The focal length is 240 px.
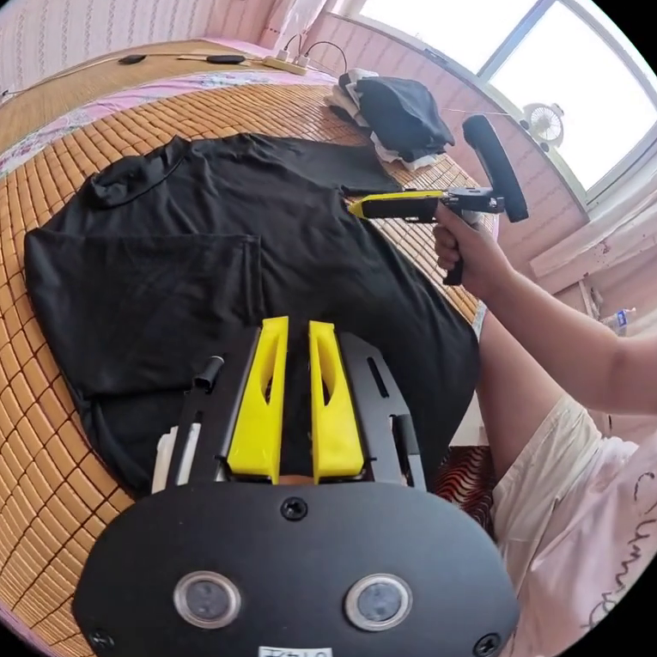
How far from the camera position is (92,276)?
189mm

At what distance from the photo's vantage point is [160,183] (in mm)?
261

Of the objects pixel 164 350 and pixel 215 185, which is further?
pixel 215 185

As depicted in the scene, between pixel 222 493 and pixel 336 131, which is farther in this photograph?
pixel 336 131

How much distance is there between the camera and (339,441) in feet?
0.225

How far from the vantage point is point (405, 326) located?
0.335m

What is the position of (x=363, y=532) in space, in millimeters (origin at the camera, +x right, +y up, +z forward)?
(9, -45, 43)

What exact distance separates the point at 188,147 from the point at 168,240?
20.7 centimetres

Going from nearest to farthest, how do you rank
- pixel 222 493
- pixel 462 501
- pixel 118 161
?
pixel 222 493, pixel 118 161, pixel 462 501

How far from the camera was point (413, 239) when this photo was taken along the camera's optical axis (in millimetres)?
440

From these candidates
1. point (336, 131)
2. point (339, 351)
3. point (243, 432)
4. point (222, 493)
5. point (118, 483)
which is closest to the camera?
point (222, 493)

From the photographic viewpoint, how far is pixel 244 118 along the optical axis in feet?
1.316

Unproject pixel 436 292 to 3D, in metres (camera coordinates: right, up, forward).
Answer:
(0.184, 0.059, 0.389)

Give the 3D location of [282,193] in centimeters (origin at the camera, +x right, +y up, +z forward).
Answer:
(-6.8, 20.8, 33.6)

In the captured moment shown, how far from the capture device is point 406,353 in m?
0.319

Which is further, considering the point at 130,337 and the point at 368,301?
the point at 368,301

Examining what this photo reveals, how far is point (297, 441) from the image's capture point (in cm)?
22.7

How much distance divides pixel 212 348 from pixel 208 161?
0.315m

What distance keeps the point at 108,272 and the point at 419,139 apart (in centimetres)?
67.3

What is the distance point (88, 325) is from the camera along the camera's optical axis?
0.570ft

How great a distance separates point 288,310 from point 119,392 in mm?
199

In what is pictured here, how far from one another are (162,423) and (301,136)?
0.603 m

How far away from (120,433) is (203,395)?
7.10 inches
